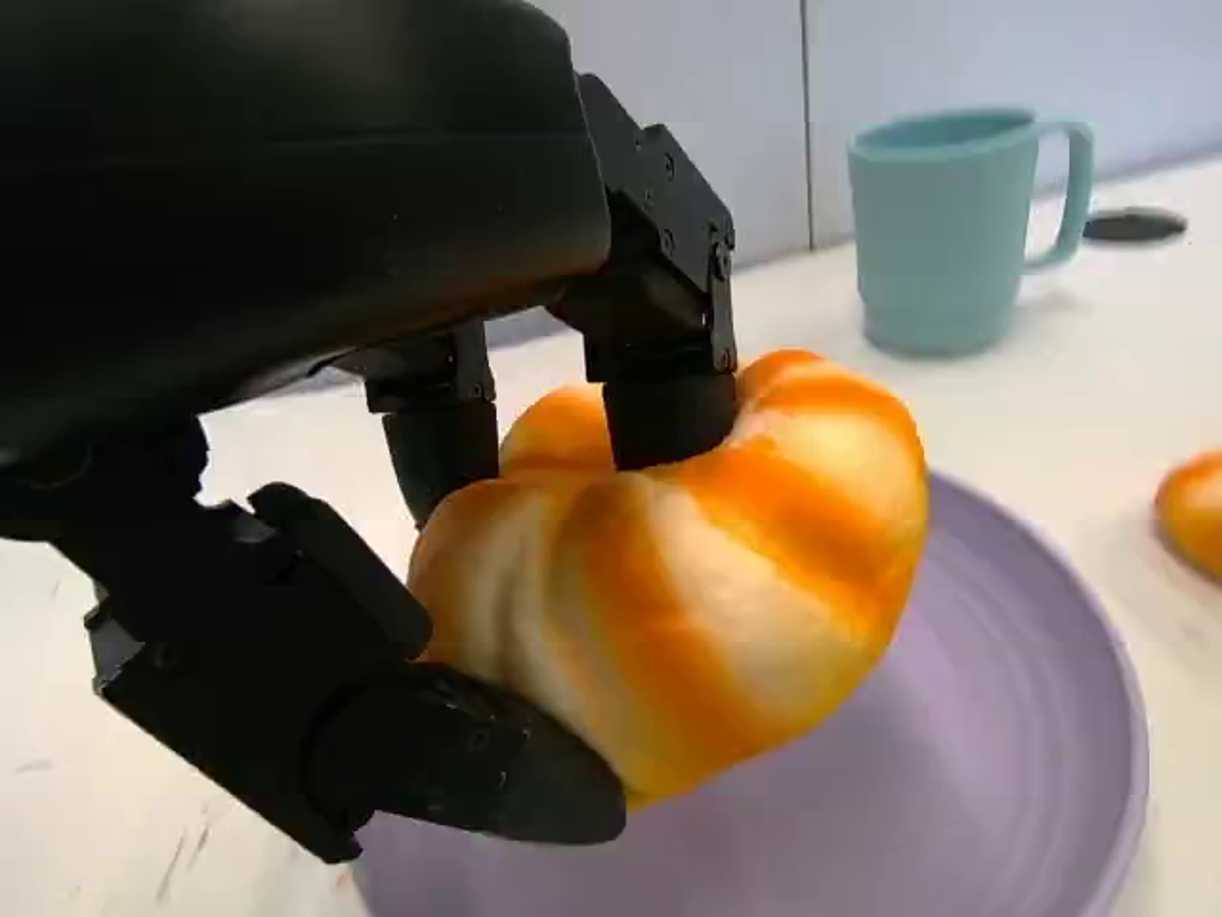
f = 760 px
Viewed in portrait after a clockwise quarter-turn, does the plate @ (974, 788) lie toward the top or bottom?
Bottom
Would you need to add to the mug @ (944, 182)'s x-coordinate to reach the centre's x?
No
